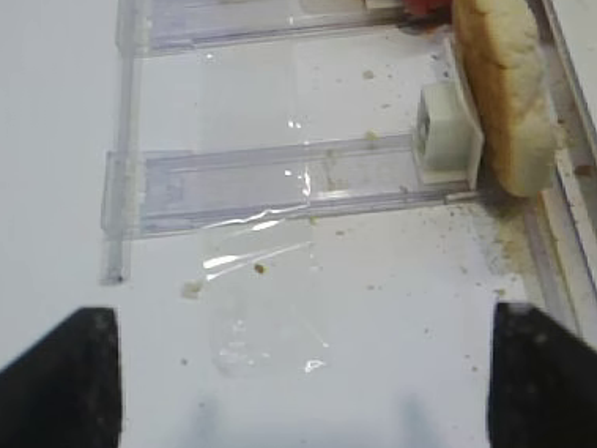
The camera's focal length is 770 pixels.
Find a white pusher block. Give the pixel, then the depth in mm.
column 440, row 131, 289 mm
